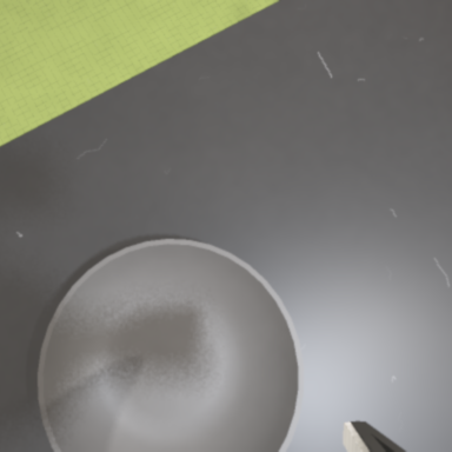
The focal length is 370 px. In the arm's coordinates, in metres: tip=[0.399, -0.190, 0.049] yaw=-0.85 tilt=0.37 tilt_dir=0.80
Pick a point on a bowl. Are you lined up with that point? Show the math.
Bowl: at (171, 357)
Where the gripper would land: (179, 367)
Offset right in the picture ≈ -0.005 m
Offset up in the picture ≈ 0.006 m
Picture right, in the arm's axes = (cos(yaw), sin(yaw)) = (cos(-0.85), sin(-0.85)) = (0.660, -0.751)
Picture up, in the arm's axes = (-sin(yaw), cos(yaw)) = (0.751, 0.660)
Move = offset right × picture right + offset up × picture up = -0.005 × (0.660, -0.751) + 0.006 × (0.751, 0.660) = (0.001, 0.008) m
New position = tip + move = (0.399, -0.190) + (0.001, 0.008) = (0.400, -0.182) m
Distance to move = √(0.001² + 0.008²) = 0.008 m
Lined up (within 0.02 m)? 0.008 < 0.02, so yes
